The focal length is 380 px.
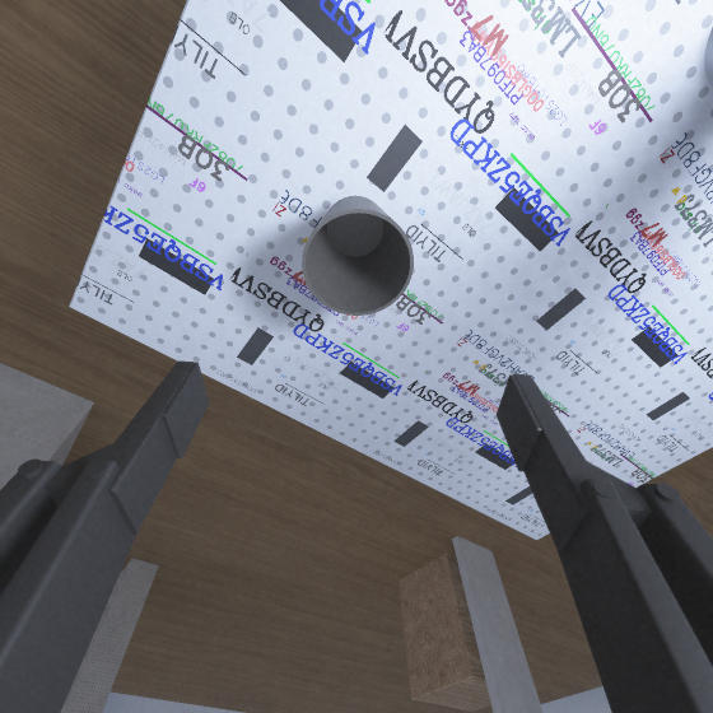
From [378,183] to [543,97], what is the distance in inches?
6.23

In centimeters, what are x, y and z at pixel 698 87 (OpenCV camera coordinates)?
(29.9, -23.5, 33.2)

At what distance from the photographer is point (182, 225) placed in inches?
15.34

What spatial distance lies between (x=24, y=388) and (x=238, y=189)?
4.310 feet

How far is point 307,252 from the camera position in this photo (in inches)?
12.07

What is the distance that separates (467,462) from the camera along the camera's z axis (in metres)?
0.62

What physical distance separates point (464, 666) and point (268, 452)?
49.76 inches

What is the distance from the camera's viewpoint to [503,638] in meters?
1.64

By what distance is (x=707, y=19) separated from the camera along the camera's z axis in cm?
30.6

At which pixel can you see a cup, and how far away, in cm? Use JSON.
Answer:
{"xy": [357, 259], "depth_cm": 40.5}

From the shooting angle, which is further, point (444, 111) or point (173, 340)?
point (173, 340)

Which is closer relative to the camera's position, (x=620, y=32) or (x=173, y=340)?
(x=620, y=32)

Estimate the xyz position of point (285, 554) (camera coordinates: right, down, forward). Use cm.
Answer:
(-37.0, 103.7, 199.1)

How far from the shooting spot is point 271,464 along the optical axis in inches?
61.73

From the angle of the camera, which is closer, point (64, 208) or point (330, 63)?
point (330, 63)

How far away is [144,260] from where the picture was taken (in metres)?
0.41

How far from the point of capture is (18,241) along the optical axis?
1014mm

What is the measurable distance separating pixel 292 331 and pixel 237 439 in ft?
3.74
